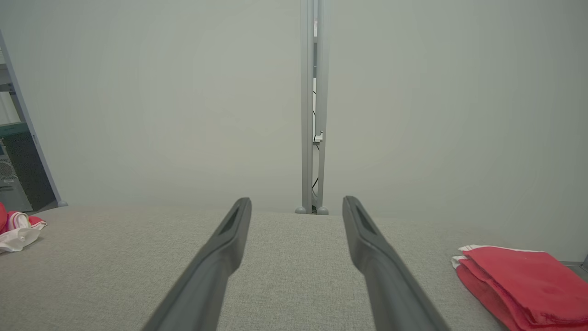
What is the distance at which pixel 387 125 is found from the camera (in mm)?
660

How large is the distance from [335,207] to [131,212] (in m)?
0.576

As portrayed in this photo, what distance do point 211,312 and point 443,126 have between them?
0.758 metres

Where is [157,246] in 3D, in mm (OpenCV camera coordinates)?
(-219, 100, 360)

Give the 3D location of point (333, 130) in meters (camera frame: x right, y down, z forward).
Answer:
(0.118, -0.160, 0.686)

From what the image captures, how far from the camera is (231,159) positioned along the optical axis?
74.2 cm

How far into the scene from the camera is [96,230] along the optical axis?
41.4 centimetres

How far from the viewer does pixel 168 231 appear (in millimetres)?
406

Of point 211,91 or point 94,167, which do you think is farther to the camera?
point 94,167

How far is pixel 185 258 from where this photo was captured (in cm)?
33.2

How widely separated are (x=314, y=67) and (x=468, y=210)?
0.657 m

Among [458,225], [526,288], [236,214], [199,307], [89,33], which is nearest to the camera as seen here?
[199,307]

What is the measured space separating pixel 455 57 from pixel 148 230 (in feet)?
2.686

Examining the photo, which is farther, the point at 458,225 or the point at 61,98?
the point at 61,98

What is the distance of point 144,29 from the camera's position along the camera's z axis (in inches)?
24.62

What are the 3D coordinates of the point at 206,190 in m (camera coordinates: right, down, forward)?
(-0.305, 0.022, 0.789)

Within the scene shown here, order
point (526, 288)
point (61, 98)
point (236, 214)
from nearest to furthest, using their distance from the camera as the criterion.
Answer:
point (236, 214)
point (526, 288)
point (61, 98)

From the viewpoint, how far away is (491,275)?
25.0 centimetres

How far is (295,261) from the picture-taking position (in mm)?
324

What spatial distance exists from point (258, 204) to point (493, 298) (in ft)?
2.128

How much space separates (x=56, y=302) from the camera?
0.840 ft

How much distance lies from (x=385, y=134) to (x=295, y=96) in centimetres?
28.7

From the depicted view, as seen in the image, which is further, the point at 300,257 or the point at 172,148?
the point at 172,148
